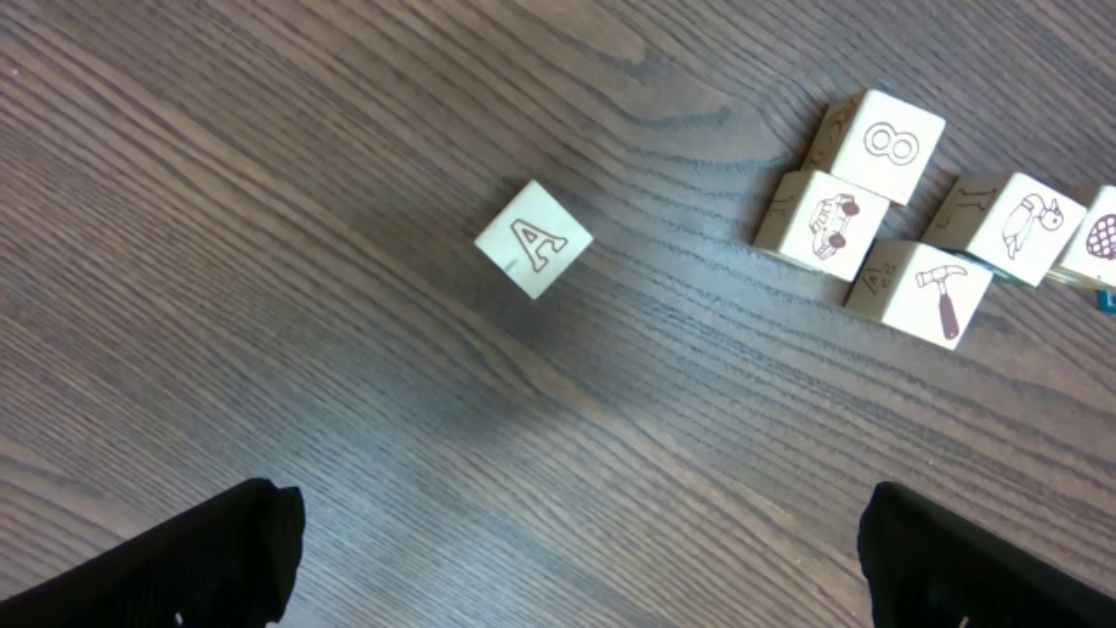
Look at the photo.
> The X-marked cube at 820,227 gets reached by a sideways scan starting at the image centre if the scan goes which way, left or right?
right
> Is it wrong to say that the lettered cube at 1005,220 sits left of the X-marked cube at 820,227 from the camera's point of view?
yes
